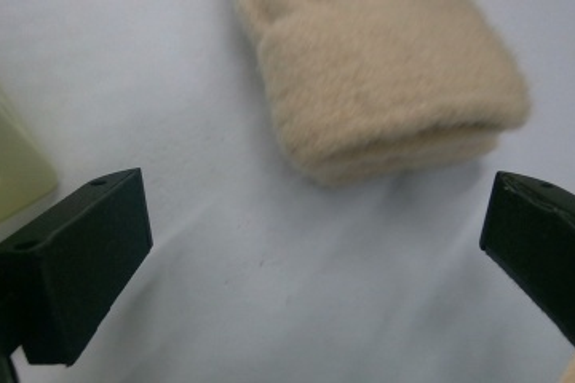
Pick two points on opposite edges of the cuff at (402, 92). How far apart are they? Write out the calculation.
Real size ≈ 7.5 cm
Opposite edges: (265, 92), (527, 92)
Apparent size = 527 − 265 = 262 px
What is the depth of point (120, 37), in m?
0.151
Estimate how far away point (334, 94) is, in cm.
9.2
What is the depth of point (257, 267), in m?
0.109
